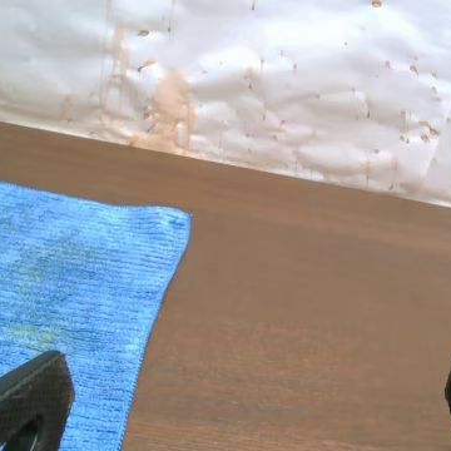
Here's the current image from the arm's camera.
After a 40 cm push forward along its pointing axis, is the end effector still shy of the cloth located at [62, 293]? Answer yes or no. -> No
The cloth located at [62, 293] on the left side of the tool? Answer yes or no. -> Yes
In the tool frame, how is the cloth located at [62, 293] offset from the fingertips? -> Left by 16.4 cm; down by 11.9 cm; forward by 18.7 cm
